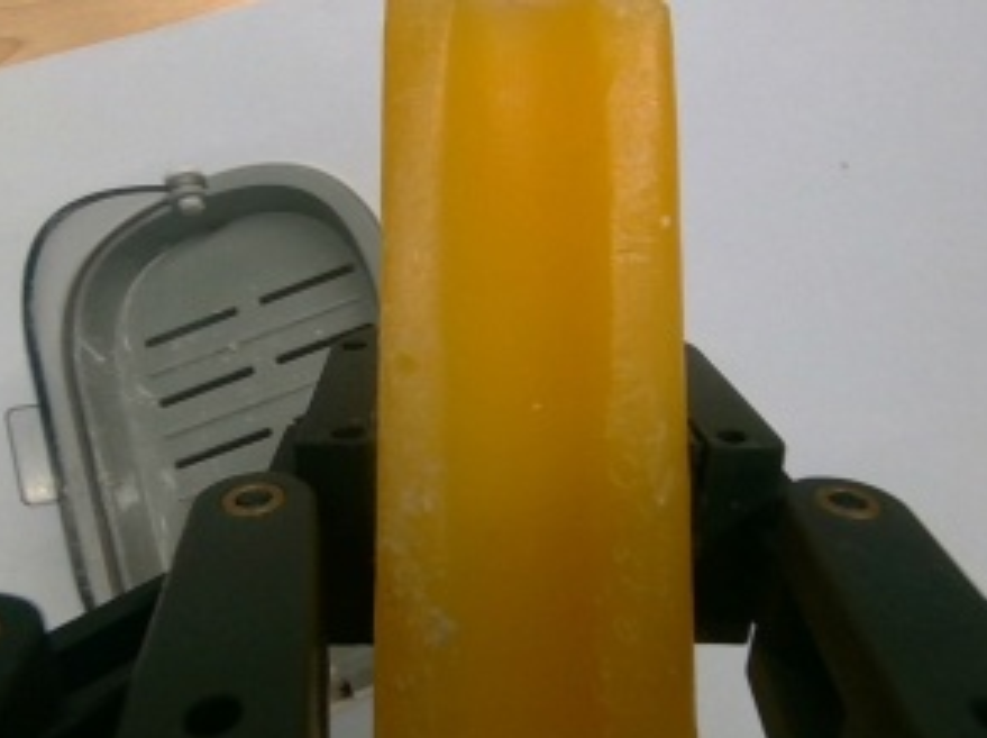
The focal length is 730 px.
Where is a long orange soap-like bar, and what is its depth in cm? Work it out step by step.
Pixel: (533, 473)
Endpoints: (378, 404), (682, 404)
Apparent span = 682 − 378 = 304 px
True span ≈ 3.2 cm
Depth = focal length × true span ÷ apparent span = 730 × 3.2 ÷ 304 = 7.7 cm
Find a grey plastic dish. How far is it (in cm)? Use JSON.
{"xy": [197, 298], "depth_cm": 18.6}
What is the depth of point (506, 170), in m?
0.077
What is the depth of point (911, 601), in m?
0.061
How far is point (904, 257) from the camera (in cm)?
26.0
